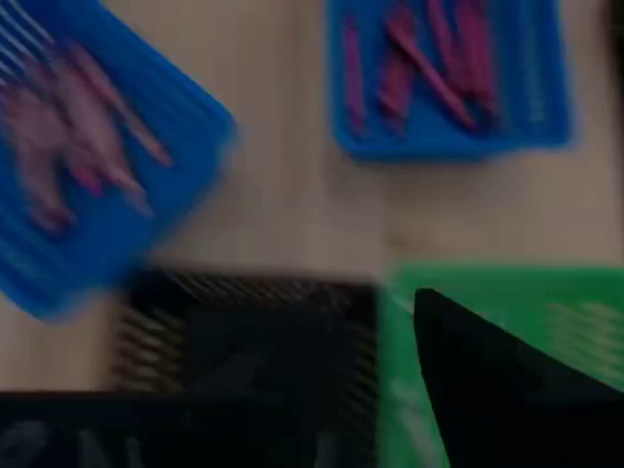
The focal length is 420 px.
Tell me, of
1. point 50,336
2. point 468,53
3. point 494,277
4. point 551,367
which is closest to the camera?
point 551,367

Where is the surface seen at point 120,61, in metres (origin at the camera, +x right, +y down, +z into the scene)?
(-0.098, -0.088, 0.222)

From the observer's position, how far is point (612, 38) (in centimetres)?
25.7

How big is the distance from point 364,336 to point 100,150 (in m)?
0.169

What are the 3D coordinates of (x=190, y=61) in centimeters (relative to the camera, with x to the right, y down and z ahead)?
(-7.0, -10.0, 25.0)

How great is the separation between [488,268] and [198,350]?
147 millimetres

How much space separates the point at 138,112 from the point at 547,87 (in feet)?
0.706

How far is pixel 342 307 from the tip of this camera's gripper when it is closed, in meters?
0.112

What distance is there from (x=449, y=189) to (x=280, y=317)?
12.0 cm

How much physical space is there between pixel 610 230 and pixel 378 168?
144mm

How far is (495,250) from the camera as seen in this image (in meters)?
0.235

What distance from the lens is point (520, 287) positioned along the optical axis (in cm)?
19.4

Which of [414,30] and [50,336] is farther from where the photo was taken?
[414,30]

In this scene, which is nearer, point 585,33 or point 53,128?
point 53,128

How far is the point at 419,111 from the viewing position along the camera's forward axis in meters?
0.245

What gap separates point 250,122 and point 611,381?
225mm

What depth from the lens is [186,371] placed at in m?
0.216

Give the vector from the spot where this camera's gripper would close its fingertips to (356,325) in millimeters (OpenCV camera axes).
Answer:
(6, 27, 109)

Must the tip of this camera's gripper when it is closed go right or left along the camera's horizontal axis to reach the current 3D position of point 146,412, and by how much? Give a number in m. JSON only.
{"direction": "left", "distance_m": 0.031}

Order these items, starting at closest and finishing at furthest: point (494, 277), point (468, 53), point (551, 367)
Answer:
point (551, 367)
point (494, 277)
point (468, 53)

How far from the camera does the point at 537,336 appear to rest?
0.707ft

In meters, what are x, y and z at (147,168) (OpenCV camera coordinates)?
(-0.089, -0.036, 0.234)

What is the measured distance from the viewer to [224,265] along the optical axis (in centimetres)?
23.0

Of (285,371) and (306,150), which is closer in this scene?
(285,371)

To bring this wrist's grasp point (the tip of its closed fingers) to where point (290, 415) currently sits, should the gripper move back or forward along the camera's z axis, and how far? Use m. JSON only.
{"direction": "back", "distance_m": 0.051}

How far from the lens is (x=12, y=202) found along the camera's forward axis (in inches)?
8.90

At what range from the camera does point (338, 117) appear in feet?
0.607
